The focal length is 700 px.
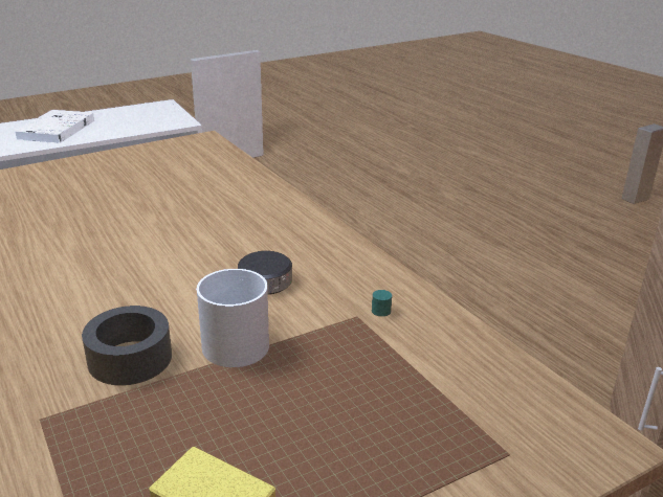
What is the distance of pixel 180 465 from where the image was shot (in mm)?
699

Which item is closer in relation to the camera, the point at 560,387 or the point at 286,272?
the point at 560,387

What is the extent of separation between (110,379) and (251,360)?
0.18 m

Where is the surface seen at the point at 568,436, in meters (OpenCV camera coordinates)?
(0.269, 0.215, 0.812)

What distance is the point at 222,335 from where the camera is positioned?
2.886 ft

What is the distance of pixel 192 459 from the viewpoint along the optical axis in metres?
0.71

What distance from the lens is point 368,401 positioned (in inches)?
33.58

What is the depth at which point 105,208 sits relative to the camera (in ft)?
4.33

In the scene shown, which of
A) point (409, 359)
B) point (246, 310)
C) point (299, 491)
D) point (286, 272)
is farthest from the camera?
point (286, 272)

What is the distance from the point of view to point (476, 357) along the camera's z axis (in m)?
0.94

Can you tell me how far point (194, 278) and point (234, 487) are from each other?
0.48 metres

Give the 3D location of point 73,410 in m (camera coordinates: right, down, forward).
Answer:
(-0.310, 0.195, 0.823)

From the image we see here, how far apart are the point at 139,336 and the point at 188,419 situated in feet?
0.59

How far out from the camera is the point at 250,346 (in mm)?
897

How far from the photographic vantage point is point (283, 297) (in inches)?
41.60

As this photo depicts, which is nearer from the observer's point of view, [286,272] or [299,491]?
[299,491]

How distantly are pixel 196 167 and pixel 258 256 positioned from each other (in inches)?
19.23

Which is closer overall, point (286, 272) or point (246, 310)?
point (246, 310)

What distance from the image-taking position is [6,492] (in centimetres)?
71.4

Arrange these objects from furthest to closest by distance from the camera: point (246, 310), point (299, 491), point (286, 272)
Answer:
point (286, 272) → point (246, 310) → point (299, 491)

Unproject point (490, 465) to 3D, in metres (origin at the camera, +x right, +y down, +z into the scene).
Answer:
(0.172, 0.236, 0.770)

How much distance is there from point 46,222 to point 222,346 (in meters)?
0.57

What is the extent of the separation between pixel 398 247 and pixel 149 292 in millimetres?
1896
